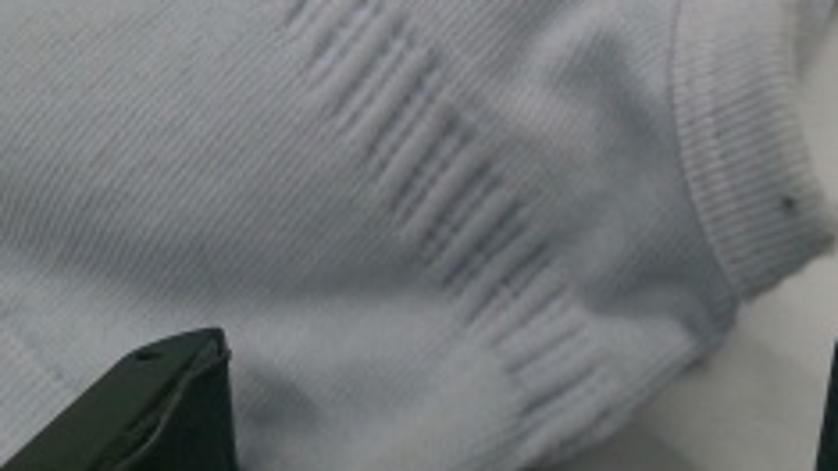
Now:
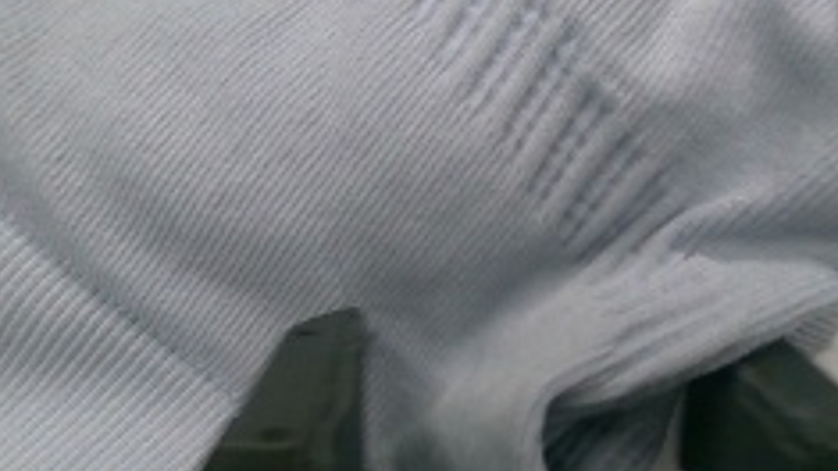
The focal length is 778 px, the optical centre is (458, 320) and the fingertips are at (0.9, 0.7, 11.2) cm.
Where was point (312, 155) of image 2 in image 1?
[176, 163]
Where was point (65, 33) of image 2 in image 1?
out of view
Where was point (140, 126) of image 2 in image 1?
[9, 128]
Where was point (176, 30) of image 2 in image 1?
[44, 32]
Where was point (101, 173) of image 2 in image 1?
out of view
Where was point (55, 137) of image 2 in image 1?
out of view
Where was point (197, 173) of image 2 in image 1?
[65, 176]
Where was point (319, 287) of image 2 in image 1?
[186, 287]
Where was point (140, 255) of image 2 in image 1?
[13, 251]
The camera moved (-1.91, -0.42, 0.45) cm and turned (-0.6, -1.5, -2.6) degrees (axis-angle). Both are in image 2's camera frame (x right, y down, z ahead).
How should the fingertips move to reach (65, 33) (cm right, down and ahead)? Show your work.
Same point in image 1: out of view, so can't triangulate
Depth ≈ 12.3 cm
Right of the camera = (x − centre x) × depth / focal length = (65 − 458) × 12.3 / 778 = -6.2 cm
Down from the camera = (y − centre y) × depth / focal length = (33 − 320) × 12.3 / 778 = -4.5 cm
Offset = (right, down, depth) − fingertips = (-6.2, -4.5, 12.3) − (0.9, 0.7, 11.2) = (-7.1, -5.2, 1.1) cm
Would the fingertips close on that exact spot? no
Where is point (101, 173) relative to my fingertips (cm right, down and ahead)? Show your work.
Same point in image 1: out of view, so can't triangulate
Depth ≈ 11.3 cm
Right of the camera = (x − centre x) × depth / focal length = (101 − 458) × 11.3 / 778 = -5.2 cm
Down from the camera = (y − centre y) × depth / focal length = (173 − 320) × 11.3 / 778 = -2.1 cm
Offset = (right, down, depth) − fingertips = (-5.2, -2.1, 11.3) − (0.9, 0.7, 11.2) = (-6.1, -2.8, 0.1) cm
Would the fingertips close on that exact spot? no
